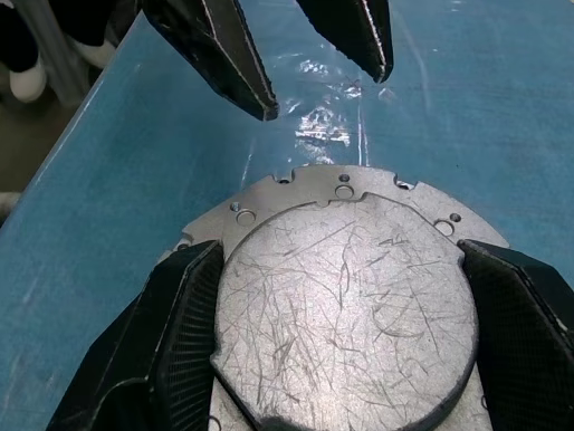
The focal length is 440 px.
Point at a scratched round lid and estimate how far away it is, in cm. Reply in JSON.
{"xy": [347, 325], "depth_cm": 8.3}
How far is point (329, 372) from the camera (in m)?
0.077
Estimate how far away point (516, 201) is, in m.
0.168
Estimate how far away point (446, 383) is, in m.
0.076
